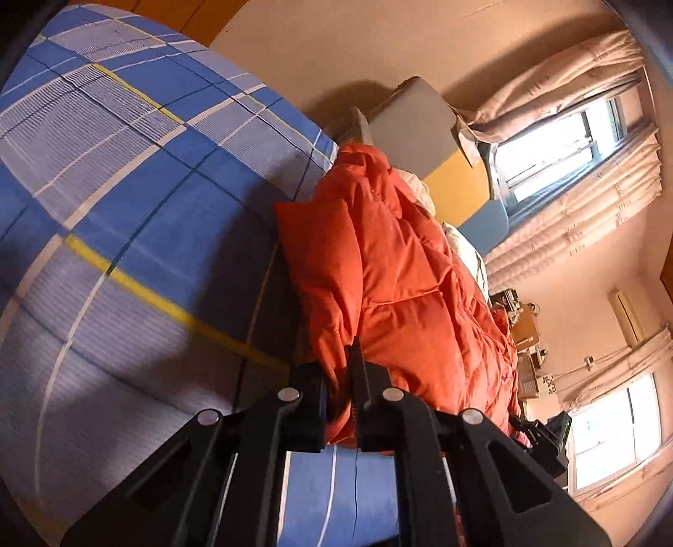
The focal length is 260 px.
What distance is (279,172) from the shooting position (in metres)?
0.247

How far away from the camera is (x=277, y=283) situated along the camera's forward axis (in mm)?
183

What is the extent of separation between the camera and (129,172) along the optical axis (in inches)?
4.67

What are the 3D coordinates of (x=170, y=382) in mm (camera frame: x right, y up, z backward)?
(-78, -47, -99)

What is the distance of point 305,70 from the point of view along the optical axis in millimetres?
979

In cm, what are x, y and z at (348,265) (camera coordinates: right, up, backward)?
(0.6, 0.9, -12.7)

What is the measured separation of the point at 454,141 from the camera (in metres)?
0.983

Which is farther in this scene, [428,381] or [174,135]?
[174,135]

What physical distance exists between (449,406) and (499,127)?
134.6 centimetres

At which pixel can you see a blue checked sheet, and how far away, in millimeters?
[139,202], 120 millimeters

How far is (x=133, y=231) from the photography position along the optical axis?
0.368ft

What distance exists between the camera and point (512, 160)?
131.0cm

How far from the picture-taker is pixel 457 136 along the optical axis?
96.9cm

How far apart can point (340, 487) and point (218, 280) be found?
0.528ft

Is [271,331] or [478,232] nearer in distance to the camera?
[271,331]

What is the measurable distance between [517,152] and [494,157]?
1.287ft

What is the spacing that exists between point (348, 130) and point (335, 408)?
39.12 inches

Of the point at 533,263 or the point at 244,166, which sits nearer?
the point at 244,166

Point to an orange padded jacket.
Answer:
(391, 269)
